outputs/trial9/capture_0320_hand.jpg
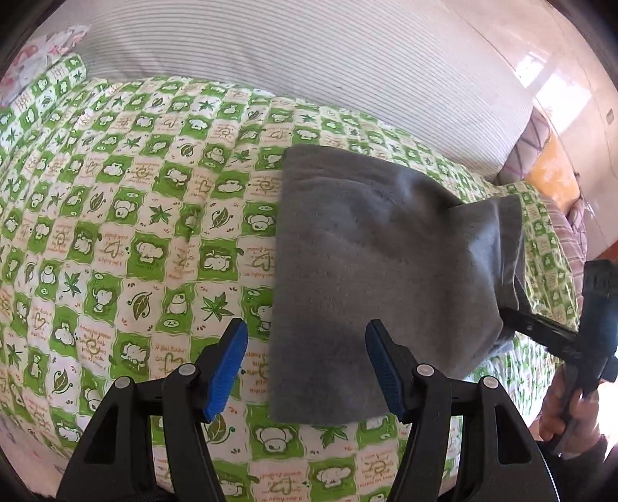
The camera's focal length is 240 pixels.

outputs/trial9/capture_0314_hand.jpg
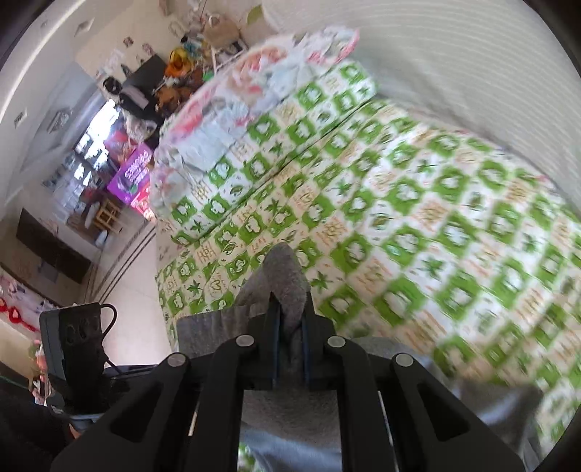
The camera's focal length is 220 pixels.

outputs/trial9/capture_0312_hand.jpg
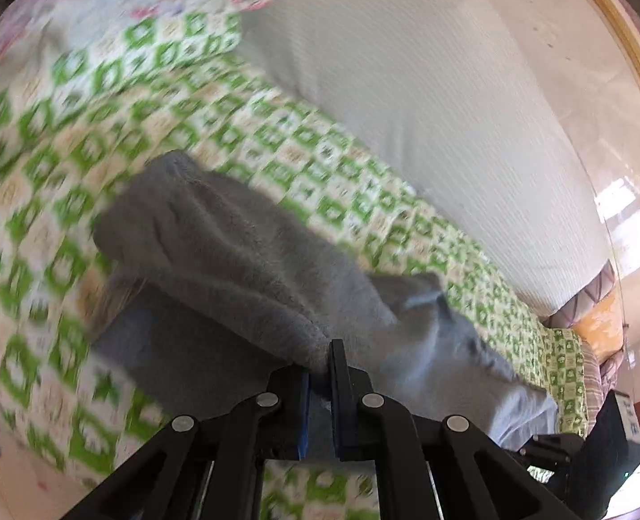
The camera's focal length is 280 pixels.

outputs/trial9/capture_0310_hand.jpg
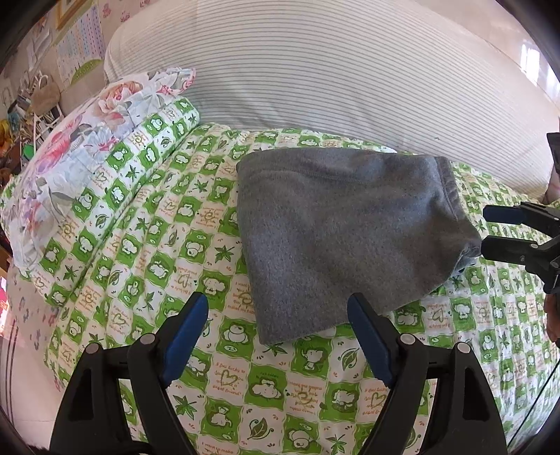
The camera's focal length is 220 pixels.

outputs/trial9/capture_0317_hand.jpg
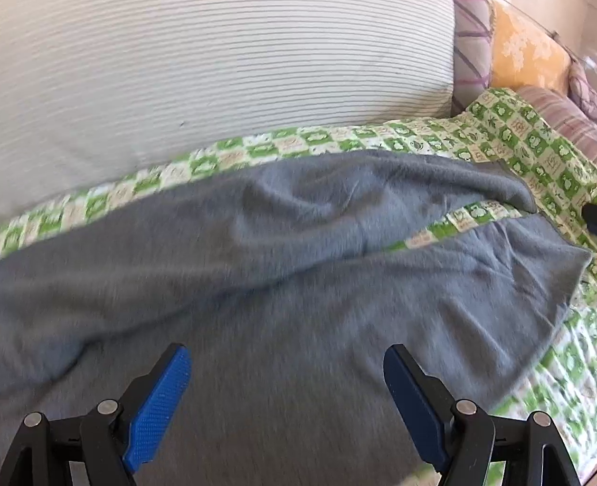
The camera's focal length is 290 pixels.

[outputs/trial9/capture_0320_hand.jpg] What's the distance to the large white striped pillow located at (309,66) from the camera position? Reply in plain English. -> Judging by eye, the large white striped pillow located at (309,66) is 32.9 cm from the camera.
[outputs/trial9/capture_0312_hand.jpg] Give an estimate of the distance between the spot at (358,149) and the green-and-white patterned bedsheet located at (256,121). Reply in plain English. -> A string stretched from the spot at (358,149) to the green-and-white patterned bedsheet located at (256,121) would measure 17.8 cm.
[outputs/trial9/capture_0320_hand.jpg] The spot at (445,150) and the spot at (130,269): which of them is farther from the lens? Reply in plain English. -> Between the spot at (445,150) and the spot at (130,269), the more distant from the lens is the spot at (445,150).
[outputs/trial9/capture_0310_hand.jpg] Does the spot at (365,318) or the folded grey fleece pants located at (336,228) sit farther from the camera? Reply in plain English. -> As for the spot at (365,318) and the folded grey fleece pants located at (336,228), the farther away is the folded grey fleece pants located at (336,228).
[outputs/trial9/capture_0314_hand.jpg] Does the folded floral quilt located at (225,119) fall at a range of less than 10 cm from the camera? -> no
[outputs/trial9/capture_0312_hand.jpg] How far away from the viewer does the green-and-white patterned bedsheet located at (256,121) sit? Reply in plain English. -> Seen from the camera, the green-and-white patterned bedsheet located at (256,121) lies at a depth of 32.4 cm.
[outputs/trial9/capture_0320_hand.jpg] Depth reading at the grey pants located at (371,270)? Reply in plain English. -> From the lens, the grey pants located at (371,270) are about 17.0 cm away.
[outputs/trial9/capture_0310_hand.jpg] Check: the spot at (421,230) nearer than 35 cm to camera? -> yes
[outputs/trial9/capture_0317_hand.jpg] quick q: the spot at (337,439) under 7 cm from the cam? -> no
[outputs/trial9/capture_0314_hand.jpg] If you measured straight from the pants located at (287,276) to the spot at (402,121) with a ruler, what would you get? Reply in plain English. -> The estimated distance from the spot at (402,121) to the pants located at (287,276) is 26.4 cm.
